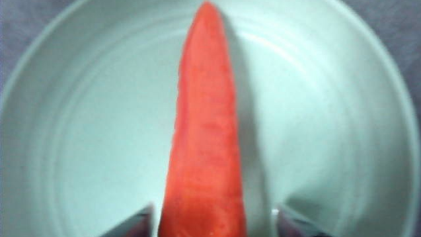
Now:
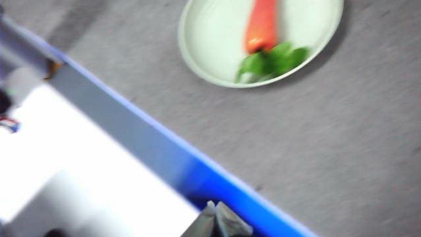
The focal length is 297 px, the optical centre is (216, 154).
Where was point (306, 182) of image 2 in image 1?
out of view
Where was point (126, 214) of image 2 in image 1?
out of view
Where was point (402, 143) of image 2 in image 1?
out of view
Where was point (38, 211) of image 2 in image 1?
out of view
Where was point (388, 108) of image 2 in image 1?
out of view
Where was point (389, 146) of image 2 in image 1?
out of view
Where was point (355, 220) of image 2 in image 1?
out of view
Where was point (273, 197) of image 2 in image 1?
out of view
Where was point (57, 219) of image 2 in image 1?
out of view
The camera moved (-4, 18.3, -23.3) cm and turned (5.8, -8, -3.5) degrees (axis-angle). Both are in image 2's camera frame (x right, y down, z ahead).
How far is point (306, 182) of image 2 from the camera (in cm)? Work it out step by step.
In image 1: out of view, so can't triangulate
Depth by eye: about 31.4 cm
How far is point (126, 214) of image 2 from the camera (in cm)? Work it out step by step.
In image 1: out of view, so can't triangulate
Depth by eye: about 35.9 cm
